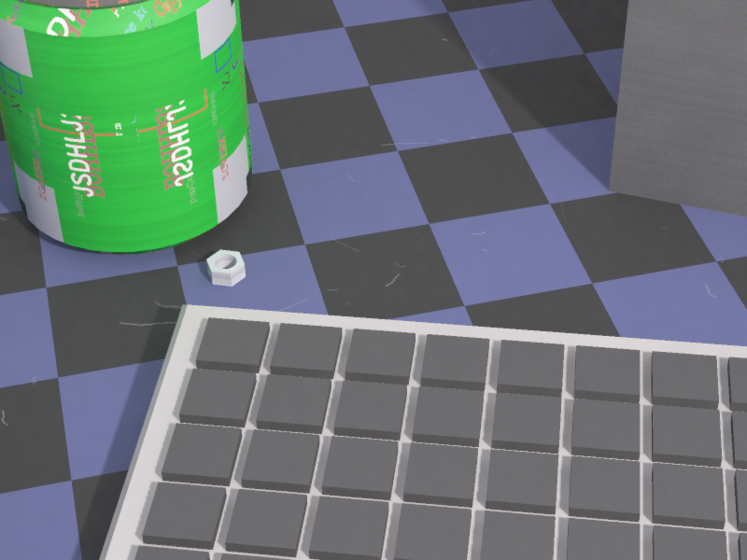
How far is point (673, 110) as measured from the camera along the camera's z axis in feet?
1.467

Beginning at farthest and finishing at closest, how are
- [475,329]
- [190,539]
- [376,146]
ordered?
[376,146]
[475,329]
[190,539]

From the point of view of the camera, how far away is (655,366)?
1.283 feet

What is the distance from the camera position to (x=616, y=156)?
0.463 m

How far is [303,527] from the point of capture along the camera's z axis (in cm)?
35.8

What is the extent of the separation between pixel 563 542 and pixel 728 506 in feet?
0.132

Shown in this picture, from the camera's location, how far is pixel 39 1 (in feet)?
1.303

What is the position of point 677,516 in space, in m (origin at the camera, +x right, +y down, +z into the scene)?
(0.069, 0.054, 0.355)

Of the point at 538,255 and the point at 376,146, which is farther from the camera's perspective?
the point at 376,146

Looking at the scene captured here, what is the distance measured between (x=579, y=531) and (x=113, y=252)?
0.166 metres

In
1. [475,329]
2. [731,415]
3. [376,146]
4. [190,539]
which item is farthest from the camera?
[376,146]

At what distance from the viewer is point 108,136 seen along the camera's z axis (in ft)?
1.373

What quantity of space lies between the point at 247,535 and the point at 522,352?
88 mm

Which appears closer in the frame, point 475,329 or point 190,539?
point 190,539

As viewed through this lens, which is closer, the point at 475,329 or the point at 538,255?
the point at 475,329

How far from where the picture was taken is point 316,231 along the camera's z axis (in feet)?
1.510

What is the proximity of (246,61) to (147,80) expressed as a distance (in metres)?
0.122

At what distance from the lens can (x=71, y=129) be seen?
0.418m

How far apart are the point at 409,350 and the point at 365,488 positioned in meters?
0.047

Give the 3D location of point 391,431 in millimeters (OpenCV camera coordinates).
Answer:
(4, 36, 376)

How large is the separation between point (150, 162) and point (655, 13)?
14.4 cm

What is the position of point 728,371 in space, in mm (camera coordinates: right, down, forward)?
(89, 23, 391)

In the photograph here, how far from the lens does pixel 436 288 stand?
1.444 feet
